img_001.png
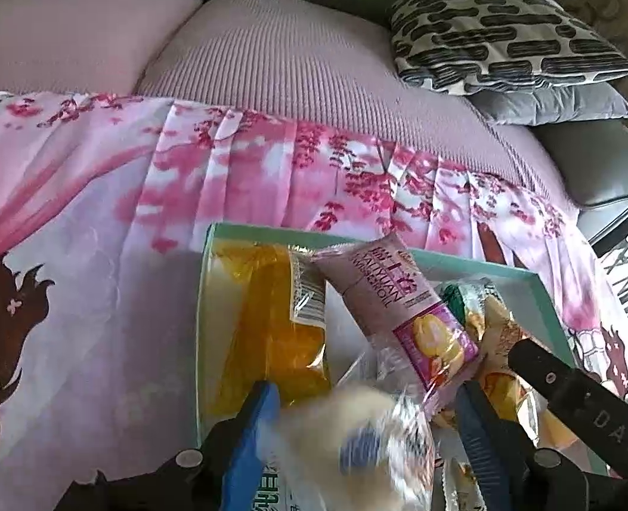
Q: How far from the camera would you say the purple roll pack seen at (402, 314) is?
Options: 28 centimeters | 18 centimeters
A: 18 centimeters
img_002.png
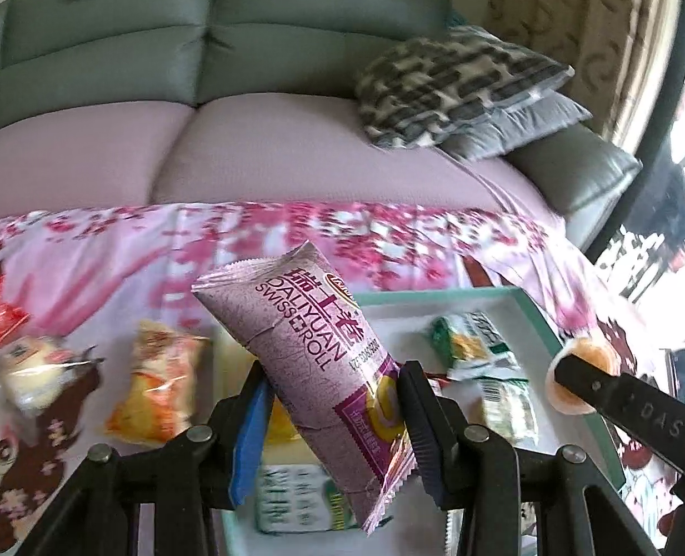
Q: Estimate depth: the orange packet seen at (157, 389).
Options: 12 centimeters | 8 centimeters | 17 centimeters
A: 17 centimeters
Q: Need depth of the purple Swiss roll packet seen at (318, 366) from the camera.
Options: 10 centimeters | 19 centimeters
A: 10 centimeters
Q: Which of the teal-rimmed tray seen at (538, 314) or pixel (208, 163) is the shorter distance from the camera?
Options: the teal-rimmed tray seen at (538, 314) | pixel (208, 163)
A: the teal-rimmed tray seen at (538, 314)
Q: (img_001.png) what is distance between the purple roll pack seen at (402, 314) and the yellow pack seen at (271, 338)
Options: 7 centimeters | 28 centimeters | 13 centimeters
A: 7 centimeters
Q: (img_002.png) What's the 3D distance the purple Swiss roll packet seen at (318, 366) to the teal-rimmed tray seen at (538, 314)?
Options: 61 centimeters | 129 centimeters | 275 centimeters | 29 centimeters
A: 29 centimeters
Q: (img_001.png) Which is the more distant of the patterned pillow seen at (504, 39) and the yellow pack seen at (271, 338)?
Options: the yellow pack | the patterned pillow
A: the patterned pillow
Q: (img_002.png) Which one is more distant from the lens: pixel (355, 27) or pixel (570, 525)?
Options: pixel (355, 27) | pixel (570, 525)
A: pixel (355, 27)
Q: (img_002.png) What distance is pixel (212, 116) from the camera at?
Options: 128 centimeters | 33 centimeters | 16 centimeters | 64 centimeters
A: 64 centimeters
